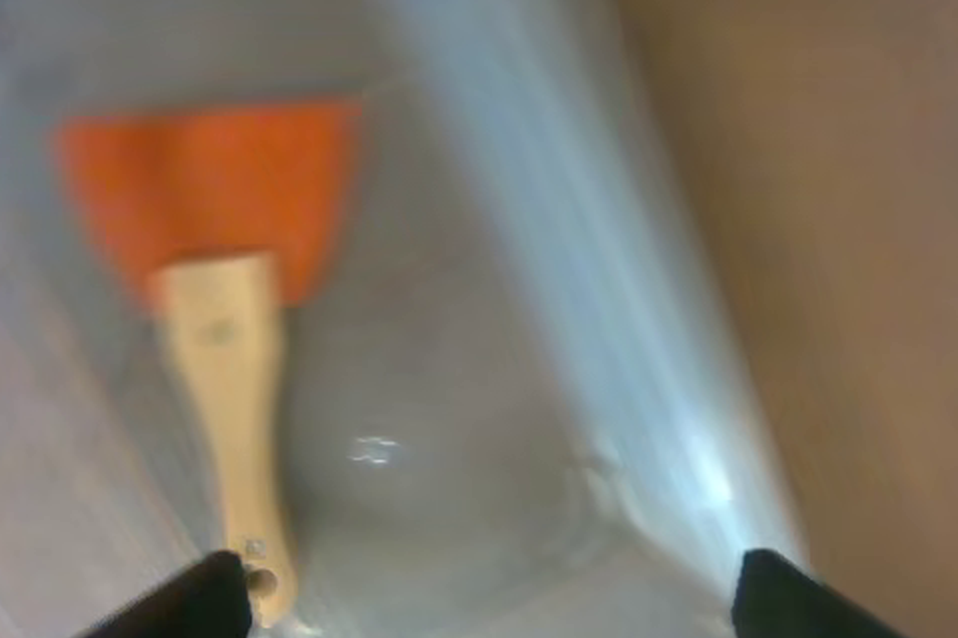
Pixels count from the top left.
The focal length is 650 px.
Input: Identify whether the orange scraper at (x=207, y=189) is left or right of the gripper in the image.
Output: left
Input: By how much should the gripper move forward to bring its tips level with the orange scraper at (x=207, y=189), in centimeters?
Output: 16.4 centimeters
